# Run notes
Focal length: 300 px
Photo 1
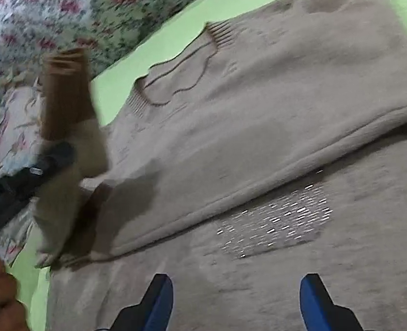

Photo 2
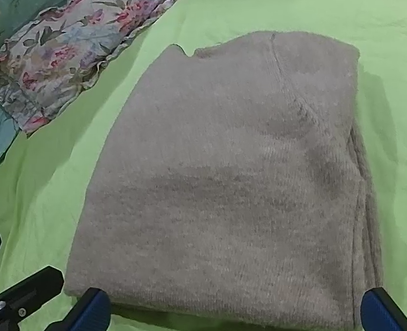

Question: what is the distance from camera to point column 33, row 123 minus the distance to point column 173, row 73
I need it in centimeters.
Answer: Around 25.4 cm.

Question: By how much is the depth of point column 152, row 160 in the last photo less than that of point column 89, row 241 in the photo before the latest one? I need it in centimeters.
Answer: 9.0 cm.

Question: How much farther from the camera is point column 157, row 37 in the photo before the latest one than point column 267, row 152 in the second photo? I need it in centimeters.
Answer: 29.2 cm.

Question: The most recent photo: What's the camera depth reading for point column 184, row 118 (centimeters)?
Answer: Around 23.8 cm.

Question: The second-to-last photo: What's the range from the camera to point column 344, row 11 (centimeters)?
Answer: Around 22.2 cm.

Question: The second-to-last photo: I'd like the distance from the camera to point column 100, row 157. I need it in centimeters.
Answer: Around 25.6 cm.

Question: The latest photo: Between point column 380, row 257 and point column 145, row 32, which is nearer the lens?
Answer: Point column 380, row 257.

